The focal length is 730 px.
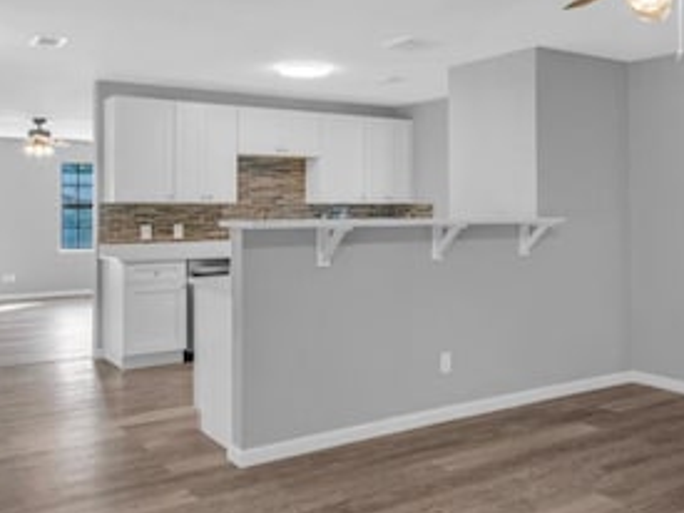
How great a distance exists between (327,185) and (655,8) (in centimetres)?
494

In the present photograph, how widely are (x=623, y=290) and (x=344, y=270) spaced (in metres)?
2.47

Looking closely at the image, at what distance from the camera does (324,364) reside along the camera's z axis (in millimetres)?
4107

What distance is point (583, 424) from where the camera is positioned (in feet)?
14.7

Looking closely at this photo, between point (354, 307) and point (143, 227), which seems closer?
point (354, 307)

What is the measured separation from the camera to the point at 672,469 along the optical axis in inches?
147

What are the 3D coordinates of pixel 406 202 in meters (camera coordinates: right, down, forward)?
(0.67, -0.57, 7.53)

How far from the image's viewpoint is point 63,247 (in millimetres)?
11404

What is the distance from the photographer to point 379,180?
7400 millimetres

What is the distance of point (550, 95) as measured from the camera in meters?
4.94

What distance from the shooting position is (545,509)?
326 cm

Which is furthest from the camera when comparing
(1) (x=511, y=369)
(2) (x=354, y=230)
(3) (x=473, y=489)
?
(1) (x=511, y=369)

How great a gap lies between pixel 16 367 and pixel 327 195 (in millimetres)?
3179

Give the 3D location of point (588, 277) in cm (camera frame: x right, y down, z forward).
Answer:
(176, 14, 526)

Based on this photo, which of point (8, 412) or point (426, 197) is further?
point (426, 197)

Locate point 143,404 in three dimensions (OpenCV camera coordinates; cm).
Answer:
(-135, 99, 500)

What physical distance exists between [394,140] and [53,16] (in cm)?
410

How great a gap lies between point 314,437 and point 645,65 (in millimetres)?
3586

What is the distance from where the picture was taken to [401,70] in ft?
18.7

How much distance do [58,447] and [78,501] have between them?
33.6 inches

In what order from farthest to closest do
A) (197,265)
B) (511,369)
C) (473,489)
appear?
(197,265) > (511,369) > (473,489)

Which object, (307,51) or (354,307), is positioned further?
(307,51)

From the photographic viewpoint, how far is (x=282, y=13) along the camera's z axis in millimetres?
3996
